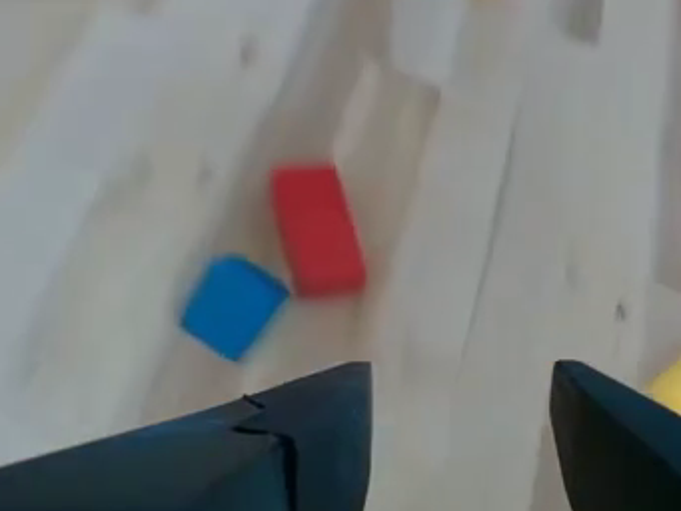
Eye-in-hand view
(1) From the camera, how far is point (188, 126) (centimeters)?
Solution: ~32.0 centimeters
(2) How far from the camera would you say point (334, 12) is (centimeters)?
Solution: ~37.1 centimeters
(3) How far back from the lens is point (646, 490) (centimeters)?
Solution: ~6.8 centimeters
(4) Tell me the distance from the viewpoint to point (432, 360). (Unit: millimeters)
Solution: ~290 millimeters
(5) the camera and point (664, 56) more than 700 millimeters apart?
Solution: No
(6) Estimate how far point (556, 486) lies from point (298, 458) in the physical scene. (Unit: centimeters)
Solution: ~24.6 centimeters
